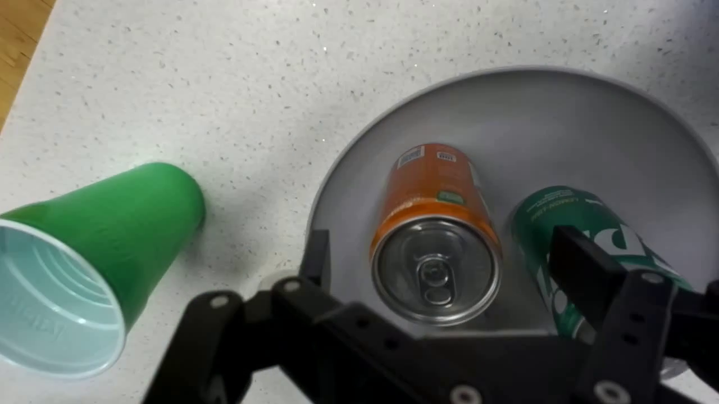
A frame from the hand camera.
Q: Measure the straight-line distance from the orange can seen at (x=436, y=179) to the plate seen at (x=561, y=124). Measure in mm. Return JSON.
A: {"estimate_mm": 99}
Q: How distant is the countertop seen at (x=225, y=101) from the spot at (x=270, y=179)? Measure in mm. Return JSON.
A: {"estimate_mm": 56}
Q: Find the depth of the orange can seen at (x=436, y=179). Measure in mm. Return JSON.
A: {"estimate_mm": 191}
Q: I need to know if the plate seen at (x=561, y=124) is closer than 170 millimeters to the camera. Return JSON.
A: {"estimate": false}
